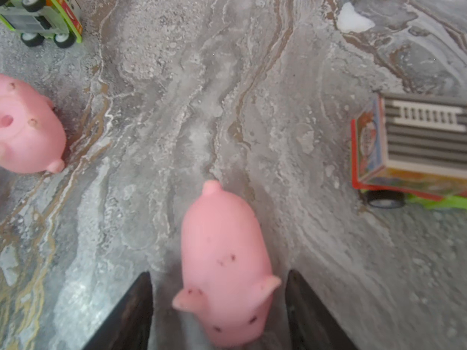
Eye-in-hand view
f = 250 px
Suppose a laser rangefinder on the camera measures both. Which reflection returns sooner, the pink pig seen at (221,230) or the toppled truck seen at (35,8)?
(A) the pink pig (B) the toppled truck
(A) the pink pig
An instruction says 'move ___ from the toppled truck seen at (35,8) to reach the pink pig seen at (221,230)' in the camera's view. Which word would make it wrong, left or right?
(A) left (B) right
(A) left
If the image were flipped left-to-right, on which side of the pink pig seen at (221,230) would the toppled truck seen at (35,8) be, right or left?
(A) right (B) left
(A) right
Would a stick that only spans the distance from the camera to the pink pig seen at (221,230) be long enough to touch the toppled truck seen at (35,8) from the camera?
(A) yes (B) no
(B) no
Scrolling through this picture from its lower end, which of the pink pig seen at (221,230) or the toppled truck seen at (35,8) do you come across first?
(A) the toppled truck (B) the pink pig
(B) the pink pig
